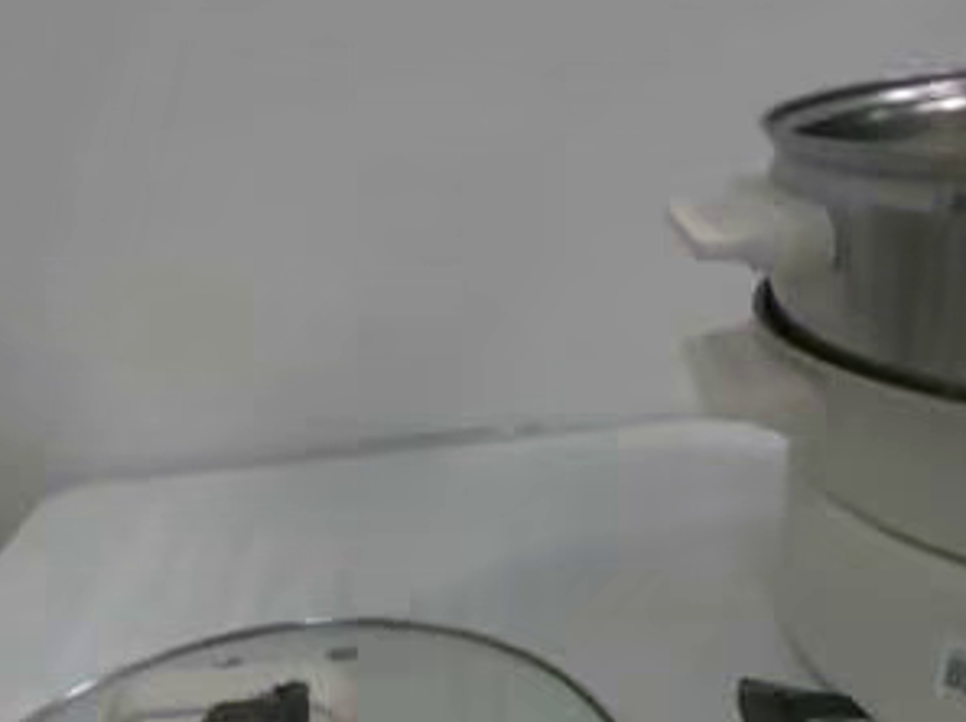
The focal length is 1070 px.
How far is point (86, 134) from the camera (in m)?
0.64
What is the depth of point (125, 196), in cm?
65.5
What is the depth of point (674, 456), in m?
0.66
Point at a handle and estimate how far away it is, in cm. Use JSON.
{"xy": [756, 226], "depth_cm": 35.7}
